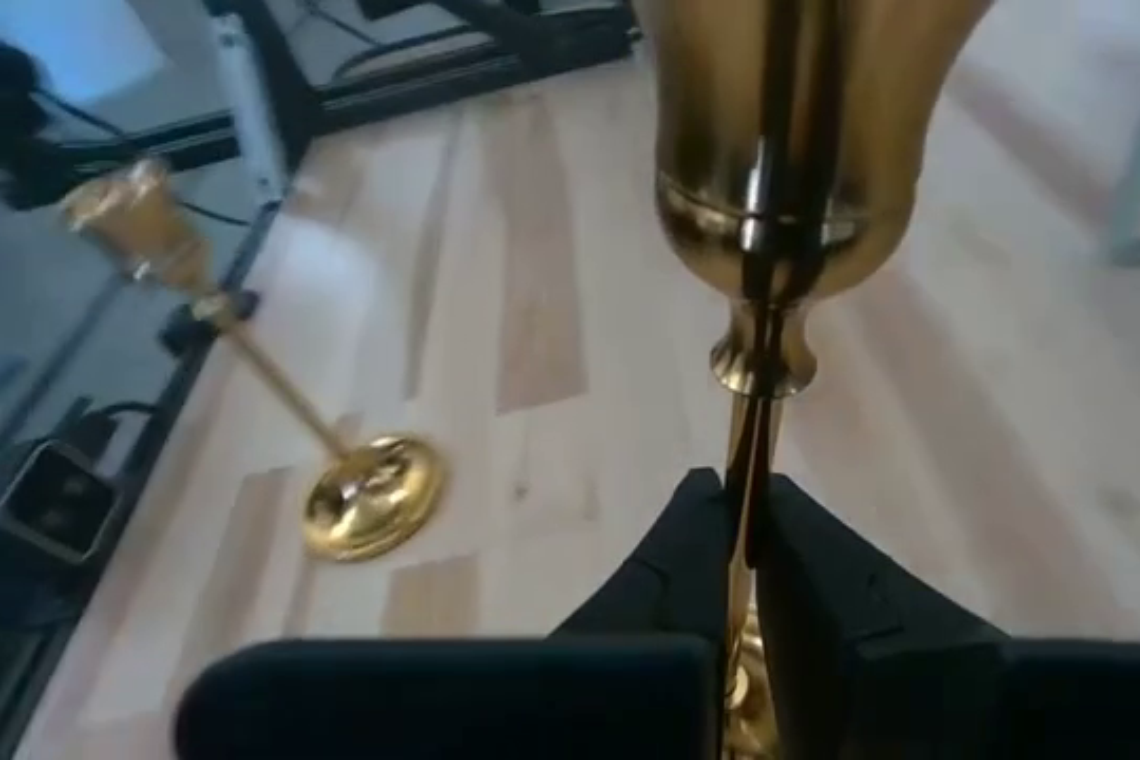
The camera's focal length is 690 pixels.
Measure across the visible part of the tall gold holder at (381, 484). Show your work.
Real size ≈ 16.4 cm
Edge pixels: (127, 169), (403, 540)
Apparent size = √((403 - 127)² + (540 - 169)²) = 462 px
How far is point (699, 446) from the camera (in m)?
0.295
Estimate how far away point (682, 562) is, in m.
0.074
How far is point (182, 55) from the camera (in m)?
0.732
